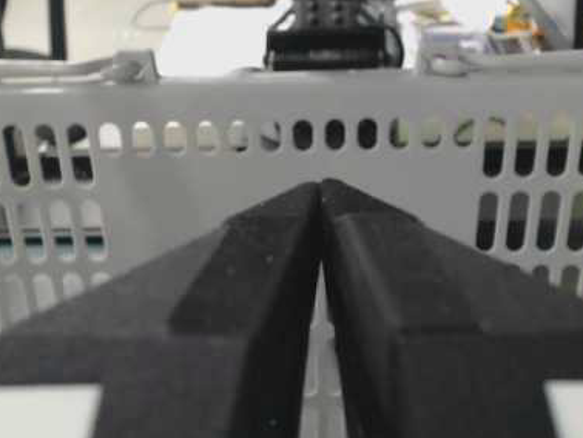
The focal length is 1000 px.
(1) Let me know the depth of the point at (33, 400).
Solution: roughly 81 mm
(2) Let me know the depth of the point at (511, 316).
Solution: roughly 91 mm
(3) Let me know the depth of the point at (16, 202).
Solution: roughly 400 mm
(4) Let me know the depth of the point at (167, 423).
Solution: roughly 80 mm
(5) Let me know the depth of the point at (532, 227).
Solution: roughly 403 mm
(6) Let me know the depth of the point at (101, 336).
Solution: roughly 86 mm
